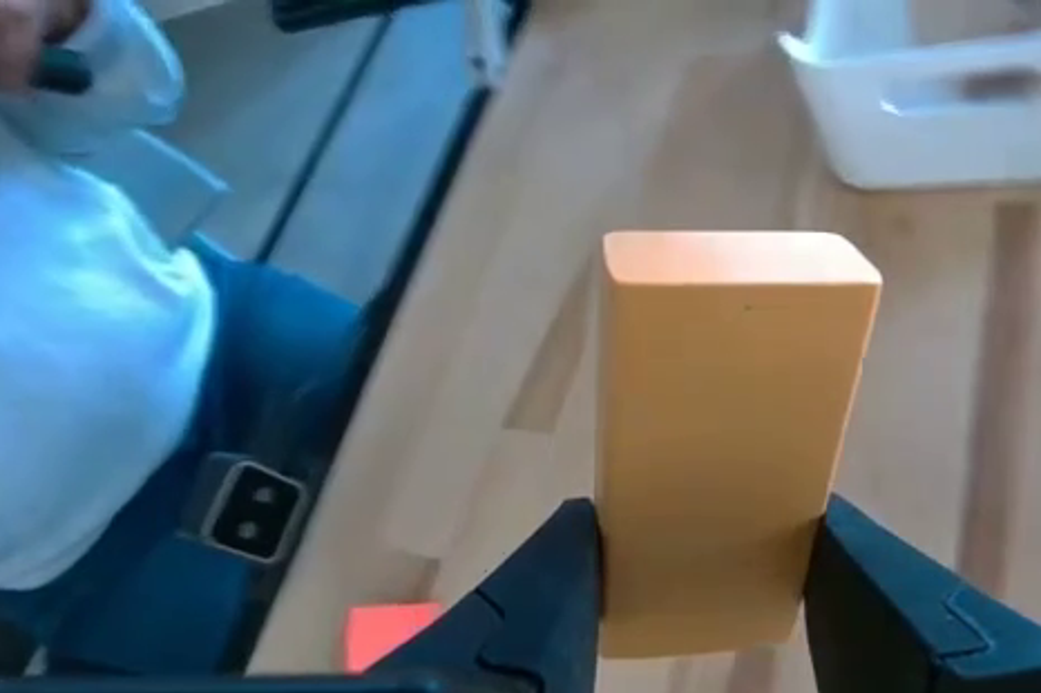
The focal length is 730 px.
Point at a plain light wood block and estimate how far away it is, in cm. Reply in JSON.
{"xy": [738, 309], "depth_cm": 8.0}
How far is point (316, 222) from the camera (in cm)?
196.1
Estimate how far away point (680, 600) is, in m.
0.101
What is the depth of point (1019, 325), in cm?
28.9
